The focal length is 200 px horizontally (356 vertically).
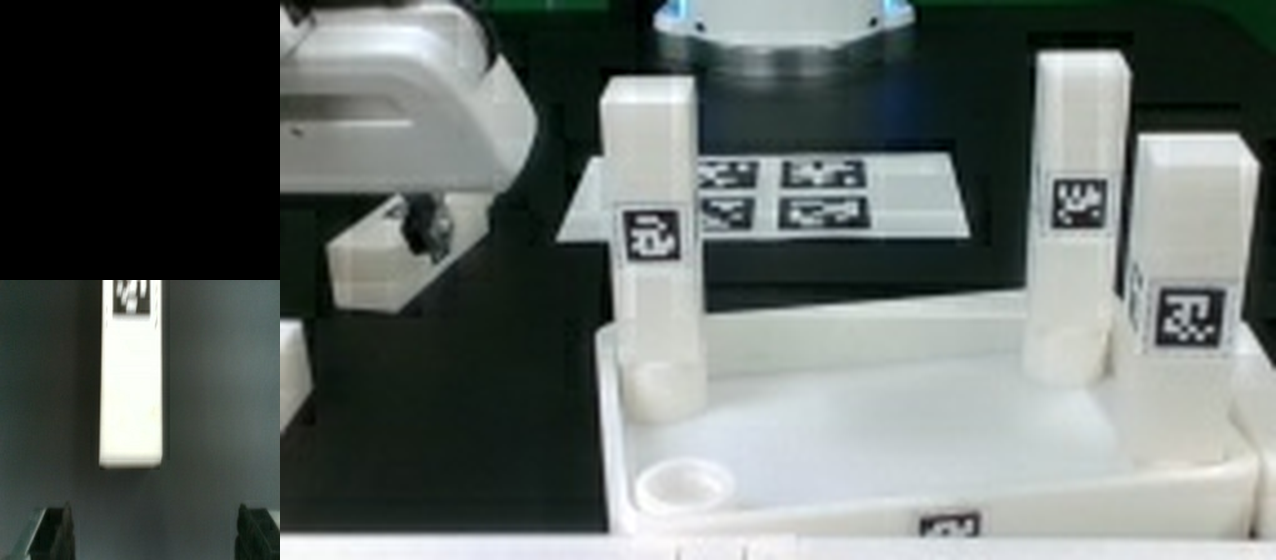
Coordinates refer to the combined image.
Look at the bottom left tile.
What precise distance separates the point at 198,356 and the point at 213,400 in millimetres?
20

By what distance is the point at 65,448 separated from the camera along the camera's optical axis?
4.93 inches

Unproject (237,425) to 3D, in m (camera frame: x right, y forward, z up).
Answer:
(0.065, 0.133, -0.003)

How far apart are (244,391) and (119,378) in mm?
89

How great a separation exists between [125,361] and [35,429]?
0.067m

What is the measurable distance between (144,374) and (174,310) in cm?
5.2

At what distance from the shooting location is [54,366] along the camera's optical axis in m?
0.129

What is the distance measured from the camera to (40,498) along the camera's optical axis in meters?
0.122

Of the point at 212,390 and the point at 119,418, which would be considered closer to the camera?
the point at 119,418

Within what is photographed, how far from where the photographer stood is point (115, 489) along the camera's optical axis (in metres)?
0.125

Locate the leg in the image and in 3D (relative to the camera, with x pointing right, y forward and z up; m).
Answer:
(132,386), at (-0.005, 0.100, 0.009)

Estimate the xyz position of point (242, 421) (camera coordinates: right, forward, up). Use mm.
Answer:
(68, 134, -2)

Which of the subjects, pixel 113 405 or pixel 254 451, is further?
pixel 254 451

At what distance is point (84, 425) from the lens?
0.417 feet

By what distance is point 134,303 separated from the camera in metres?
0.104

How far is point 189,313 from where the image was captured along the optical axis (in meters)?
0.138

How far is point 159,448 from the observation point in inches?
3.84
